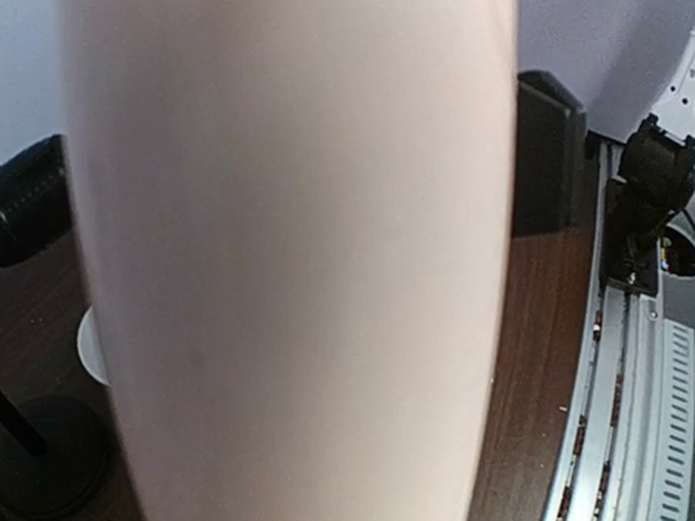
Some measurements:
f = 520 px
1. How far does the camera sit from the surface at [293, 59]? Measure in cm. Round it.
4 cm
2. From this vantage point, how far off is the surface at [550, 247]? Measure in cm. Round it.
55 cm
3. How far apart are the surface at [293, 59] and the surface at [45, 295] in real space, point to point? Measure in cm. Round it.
54 cm
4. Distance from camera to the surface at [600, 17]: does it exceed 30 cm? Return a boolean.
true
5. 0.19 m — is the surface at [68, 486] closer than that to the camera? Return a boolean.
false
